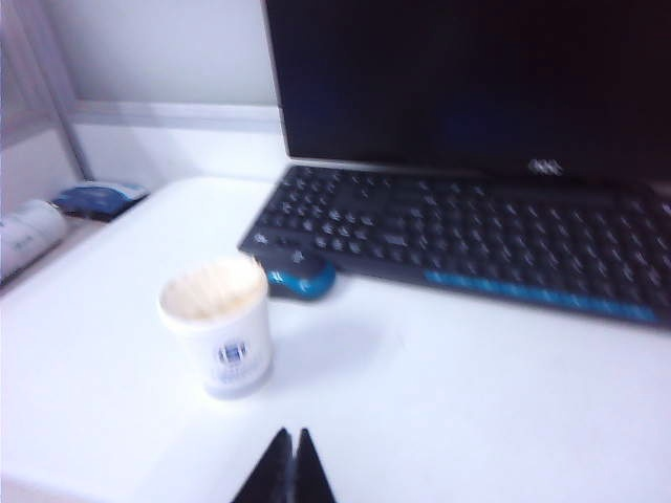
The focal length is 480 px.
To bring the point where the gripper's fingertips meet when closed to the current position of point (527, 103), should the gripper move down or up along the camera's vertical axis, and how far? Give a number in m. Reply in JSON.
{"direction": "up", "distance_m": 0.165}

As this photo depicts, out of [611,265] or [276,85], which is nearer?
[611,265]

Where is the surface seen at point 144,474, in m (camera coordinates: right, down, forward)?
(-0.133, 0.151, 0.322)

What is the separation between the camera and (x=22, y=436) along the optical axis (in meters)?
0.36

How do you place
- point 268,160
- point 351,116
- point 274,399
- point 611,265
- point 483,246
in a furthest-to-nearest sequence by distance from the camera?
point 268,160
point 351,116
point 483,246
point 611,265
point 274,399

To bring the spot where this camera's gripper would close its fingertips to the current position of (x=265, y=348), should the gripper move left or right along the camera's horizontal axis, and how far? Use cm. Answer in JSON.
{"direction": "left", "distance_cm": 4.6}

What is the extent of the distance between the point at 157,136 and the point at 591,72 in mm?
595

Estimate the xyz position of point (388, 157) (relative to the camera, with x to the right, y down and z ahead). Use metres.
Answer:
(0.049, -0.097, 0.501)

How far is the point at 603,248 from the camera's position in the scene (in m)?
0.41

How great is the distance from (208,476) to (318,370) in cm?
10.7

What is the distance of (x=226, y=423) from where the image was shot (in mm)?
348

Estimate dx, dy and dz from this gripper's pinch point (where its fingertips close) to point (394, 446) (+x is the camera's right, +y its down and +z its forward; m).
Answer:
(0.044, 0.093, 0.221)

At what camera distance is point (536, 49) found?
0.39 metres

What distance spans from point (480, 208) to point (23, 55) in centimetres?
70.0

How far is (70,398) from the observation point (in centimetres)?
38.4

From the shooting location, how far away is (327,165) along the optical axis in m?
0.58

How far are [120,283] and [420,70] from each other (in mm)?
376

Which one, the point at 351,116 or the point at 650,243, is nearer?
the point at 650,243

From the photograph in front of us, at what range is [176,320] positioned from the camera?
0.991ft

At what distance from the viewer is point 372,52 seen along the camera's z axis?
44.4cm

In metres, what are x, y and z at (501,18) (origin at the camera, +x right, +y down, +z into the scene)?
(0.129, -0.187, 0.387)

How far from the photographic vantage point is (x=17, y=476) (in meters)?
0.33

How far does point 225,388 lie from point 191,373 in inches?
2.53

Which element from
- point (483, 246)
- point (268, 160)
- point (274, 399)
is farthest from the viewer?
point (268, 160)

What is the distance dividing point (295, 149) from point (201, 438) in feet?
1.06

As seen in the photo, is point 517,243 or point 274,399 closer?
point 274,399

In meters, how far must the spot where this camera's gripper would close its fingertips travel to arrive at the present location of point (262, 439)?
0.26
